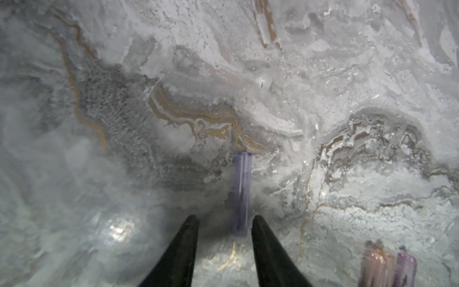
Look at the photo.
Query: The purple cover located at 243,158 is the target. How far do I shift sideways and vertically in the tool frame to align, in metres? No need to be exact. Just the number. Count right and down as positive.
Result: (0.01, -0.03)
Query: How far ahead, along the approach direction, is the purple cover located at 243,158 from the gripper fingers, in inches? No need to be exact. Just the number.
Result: 1
